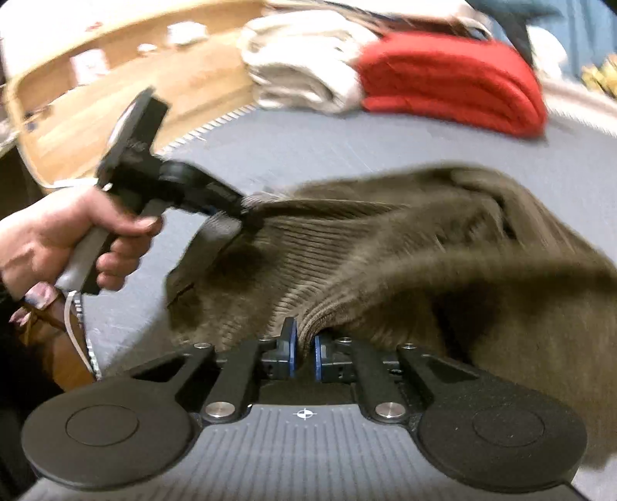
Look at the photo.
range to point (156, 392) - 6.1 centimetres
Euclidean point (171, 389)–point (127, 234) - 19.8 centimetres
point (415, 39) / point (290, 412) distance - 94.8 centimetres
